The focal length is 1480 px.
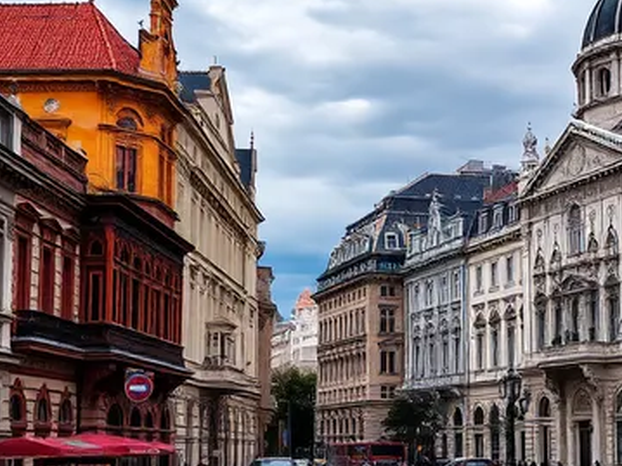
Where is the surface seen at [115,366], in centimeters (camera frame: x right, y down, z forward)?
(-567, 389, 4402)

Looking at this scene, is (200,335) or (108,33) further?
(200,335)

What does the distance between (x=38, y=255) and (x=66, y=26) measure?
17.6 meters

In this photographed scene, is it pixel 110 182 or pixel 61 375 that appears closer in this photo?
pixel 61 375

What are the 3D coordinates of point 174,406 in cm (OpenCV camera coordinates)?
(-539, 688, 5980)

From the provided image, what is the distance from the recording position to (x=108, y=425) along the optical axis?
1843 inches

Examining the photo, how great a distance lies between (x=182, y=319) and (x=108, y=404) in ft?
50.8

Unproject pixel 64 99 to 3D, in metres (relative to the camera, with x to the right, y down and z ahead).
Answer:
(-8.62, -4.71, 53.31)

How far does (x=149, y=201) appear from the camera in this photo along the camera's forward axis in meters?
54.2

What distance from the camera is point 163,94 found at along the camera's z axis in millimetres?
55393

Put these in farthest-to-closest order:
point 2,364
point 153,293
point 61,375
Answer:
point 153,293
point 61,375
point 2,364

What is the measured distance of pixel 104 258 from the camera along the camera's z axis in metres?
45.1

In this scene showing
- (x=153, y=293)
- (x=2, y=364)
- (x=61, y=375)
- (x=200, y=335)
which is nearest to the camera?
(x=2, y=364)

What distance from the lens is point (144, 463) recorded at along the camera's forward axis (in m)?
54.2

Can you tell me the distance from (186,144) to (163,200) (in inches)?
259

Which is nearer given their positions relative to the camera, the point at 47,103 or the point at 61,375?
the point at 61,375

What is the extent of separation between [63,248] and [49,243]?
1.54m

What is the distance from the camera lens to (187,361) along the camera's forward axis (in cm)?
6480

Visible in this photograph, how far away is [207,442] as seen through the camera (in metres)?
69.8

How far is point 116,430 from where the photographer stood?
47769 millimetres

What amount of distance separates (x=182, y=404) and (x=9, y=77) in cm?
1753

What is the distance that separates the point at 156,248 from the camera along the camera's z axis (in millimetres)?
53609

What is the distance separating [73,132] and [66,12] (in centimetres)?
550
